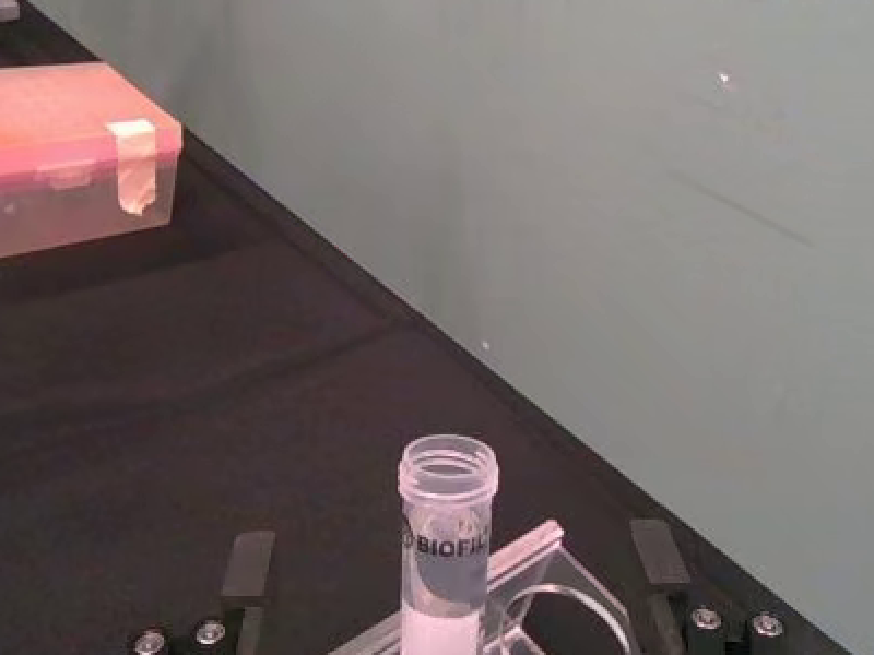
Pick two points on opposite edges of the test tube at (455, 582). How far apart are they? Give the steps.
True size ≈ 1.5 cm
Edge pixels: (403, 582), (486, 582)
Size in pixels = 486 − 403 = 83 px
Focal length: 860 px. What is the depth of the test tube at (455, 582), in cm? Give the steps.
Depth = focal length × true size / size in pixels = 860 × 1.5 / 83 = 15.5 cm
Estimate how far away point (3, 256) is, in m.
0.380
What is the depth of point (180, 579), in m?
0.266
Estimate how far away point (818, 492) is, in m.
0.671
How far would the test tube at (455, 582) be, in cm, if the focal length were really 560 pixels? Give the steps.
Depth = focal length × true size / size in pixels = 560 × 1.5 / 83 = 10.1 cm
